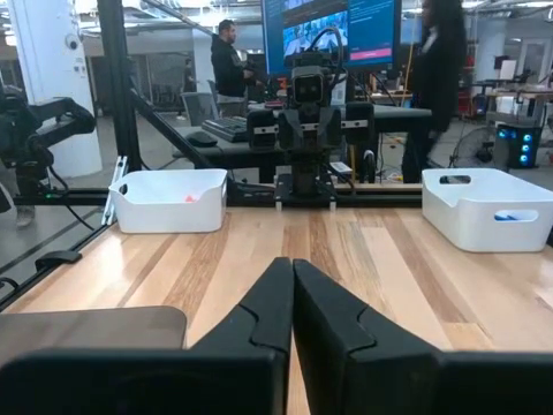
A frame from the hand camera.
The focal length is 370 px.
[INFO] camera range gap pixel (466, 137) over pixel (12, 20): 94.1 cm.
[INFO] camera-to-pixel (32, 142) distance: 75.5 cm.
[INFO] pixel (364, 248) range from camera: 58.0 cm.
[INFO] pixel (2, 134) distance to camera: 72.5 cm.
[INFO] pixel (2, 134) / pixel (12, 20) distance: 344.7 cm.
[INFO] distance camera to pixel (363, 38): 100.6 cm.
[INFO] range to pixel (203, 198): 61.7 cm.
